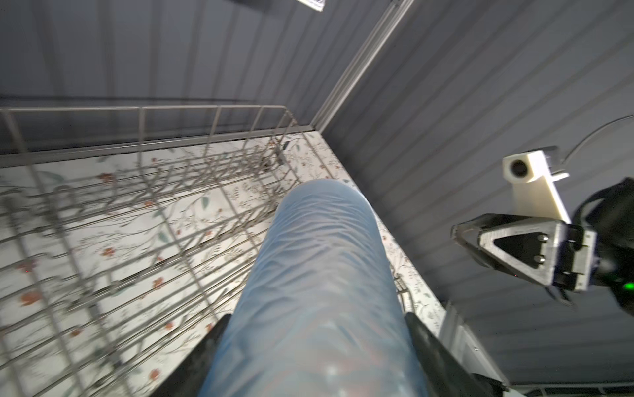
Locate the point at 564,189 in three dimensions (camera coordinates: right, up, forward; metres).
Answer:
(0.550, 0.018, 0.492)

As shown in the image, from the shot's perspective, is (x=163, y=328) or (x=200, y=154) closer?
(x=163, y=328)

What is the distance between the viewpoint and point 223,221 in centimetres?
44.3

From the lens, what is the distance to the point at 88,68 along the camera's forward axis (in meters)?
0.313

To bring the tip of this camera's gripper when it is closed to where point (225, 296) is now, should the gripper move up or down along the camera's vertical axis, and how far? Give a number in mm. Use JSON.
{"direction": "down", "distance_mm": 105}

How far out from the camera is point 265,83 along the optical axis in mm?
540

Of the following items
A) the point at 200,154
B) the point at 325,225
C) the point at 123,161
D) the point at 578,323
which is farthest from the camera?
the point at 578,323

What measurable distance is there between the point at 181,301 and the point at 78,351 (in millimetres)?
111

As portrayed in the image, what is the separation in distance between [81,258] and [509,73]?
85.1 centimetres

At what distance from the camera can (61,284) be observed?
0.924 feet

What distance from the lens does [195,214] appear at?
16.54 inches

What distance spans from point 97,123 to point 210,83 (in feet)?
0.649

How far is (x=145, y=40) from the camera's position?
327mm

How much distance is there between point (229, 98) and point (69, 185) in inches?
12.40

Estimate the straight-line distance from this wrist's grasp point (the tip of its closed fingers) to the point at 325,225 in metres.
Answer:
0.039

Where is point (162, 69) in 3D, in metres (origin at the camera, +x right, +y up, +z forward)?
(-0.260, 0.202, 0.373)

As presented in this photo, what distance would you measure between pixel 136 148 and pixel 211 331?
47.9 cm

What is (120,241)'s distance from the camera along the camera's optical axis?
0.337 meters

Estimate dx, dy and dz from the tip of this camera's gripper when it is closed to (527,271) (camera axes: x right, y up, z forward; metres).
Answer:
(0.219, -0.021, 0.135)

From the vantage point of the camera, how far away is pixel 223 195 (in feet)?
1.559

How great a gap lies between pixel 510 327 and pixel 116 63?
3.436 feet

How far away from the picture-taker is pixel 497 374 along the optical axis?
67.0 centimetres

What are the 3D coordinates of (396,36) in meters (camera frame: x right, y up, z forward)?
(0.222, 0.423, 0.621)

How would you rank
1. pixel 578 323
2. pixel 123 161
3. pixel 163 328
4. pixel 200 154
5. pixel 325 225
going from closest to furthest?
pixel 325 225 < pixel 163 328 < pixel 123 161 < pixel 200 154 < pixel 578 323

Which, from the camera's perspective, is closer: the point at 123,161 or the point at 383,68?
the point at 123,161

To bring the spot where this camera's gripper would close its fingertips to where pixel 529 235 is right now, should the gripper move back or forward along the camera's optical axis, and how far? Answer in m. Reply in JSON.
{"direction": "forward", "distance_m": 0.138}

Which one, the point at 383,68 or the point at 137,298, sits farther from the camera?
the point at 383,68
